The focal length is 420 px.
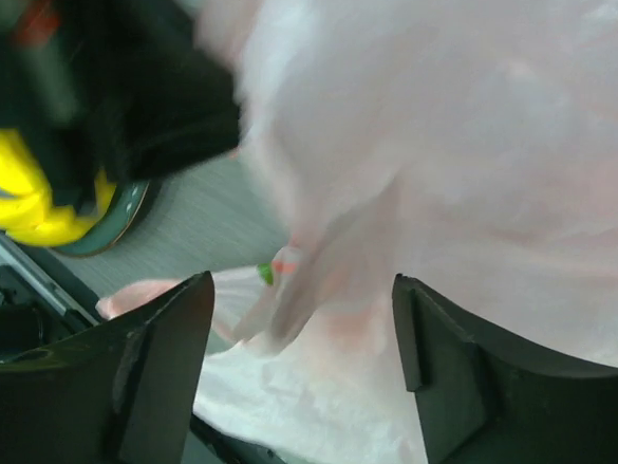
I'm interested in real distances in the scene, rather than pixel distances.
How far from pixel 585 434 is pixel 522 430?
1.1 centimetres

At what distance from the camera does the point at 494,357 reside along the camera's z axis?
0.076 metres

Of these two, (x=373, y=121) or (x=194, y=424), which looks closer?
(x=373, y=121)

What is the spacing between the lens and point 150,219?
42.5 centimetres

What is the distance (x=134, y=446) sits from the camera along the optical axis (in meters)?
0.088

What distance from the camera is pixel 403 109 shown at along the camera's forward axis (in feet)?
1.053

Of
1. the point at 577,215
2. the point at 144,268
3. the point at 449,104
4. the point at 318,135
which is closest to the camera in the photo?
the point at 577,215

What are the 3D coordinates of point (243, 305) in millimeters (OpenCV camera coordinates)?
(-58, 65, 366)

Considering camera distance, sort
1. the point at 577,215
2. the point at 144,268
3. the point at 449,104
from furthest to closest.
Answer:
the point at 144,268 → the point at 449,104 → the point at 577,215

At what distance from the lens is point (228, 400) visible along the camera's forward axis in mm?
360

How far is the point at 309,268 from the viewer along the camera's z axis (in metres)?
0.340

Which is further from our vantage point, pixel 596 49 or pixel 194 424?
pixel 194 424

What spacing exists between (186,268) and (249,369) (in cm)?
11.6

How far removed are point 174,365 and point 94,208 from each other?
0.072 metres

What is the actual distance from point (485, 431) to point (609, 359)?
238 millimetres

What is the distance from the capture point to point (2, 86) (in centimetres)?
10.5

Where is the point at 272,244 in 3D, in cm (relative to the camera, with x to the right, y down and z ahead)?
(-3.2, 1.1, 36.3)

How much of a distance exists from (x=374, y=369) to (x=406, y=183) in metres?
0.144

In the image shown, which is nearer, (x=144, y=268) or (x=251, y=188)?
(x=251, y=188)

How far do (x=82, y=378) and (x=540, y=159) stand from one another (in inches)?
11.68

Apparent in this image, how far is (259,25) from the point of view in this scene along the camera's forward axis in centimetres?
38.3

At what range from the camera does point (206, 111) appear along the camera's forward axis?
16.6 cm

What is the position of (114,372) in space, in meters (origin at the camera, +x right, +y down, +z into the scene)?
(-0.037, 0.027, 0.079)
